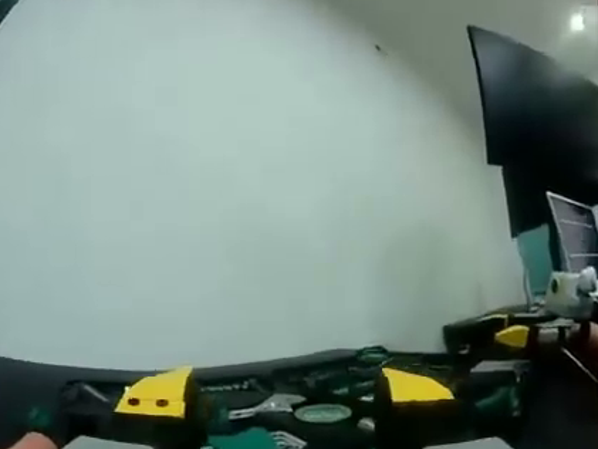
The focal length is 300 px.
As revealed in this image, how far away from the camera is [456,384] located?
30.3 centimetres

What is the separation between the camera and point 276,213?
813 millimetres

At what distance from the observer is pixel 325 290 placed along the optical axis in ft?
2.853

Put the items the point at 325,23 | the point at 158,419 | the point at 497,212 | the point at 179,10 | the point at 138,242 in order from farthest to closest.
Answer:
the point at 497,212, the point at 325,23, the point at 179,10, the point at 138,242, the point at 158,419

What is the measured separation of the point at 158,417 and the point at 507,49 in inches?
35.32

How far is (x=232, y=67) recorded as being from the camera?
816 millimetres

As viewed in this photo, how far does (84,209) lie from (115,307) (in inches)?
8.42

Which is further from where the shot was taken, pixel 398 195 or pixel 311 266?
pixel 398 195

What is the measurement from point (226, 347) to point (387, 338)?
622 mm

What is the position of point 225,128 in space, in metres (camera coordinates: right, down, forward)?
(-0.197, -0.258, 0.763)

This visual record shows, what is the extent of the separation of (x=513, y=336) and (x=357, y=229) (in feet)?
2.344

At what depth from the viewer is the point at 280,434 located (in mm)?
203

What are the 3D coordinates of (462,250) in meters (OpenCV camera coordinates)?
(0.933, 0.140, 1.535)

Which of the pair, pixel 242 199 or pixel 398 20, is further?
pixel 398 20

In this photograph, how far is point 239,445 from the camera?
17.9 cm

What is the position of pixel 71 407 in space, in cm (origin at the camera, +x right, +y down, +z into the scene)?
(-21.5, 16.8, 18.1)

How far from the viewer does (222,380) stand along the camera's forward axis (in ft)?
1.264

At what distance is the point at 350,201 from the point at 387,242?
0.232 m

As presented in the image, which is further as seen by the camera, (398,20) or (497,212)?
(497,212)

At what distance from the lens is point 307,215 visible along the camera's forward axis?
2.893 ft

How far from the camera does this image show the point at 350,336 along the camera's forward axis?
897 millimetres

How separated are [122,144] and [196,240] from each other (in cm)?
28.8

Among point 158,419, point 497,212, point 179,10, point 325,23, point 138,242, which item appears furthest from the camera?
point 497,212
